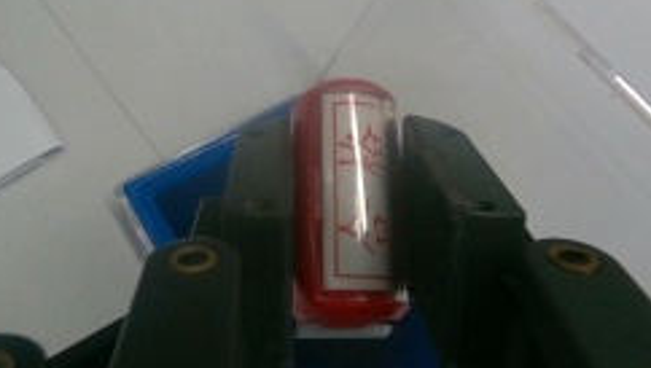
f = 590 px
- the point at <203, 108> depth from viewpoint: 23.2 cm
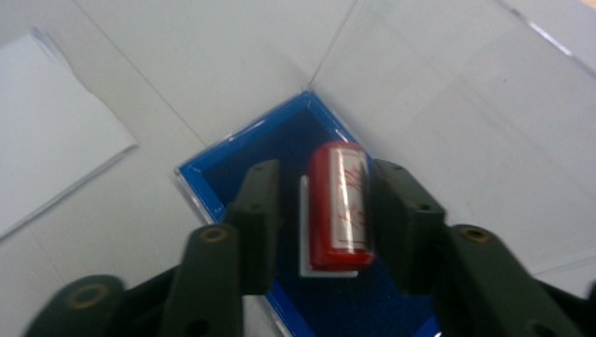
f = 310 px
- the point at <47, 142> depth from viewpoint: 16.2 cm
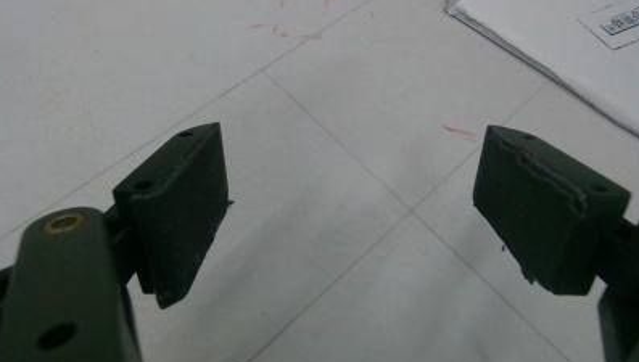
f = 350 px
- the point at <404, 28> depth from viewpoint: 16.7 cm
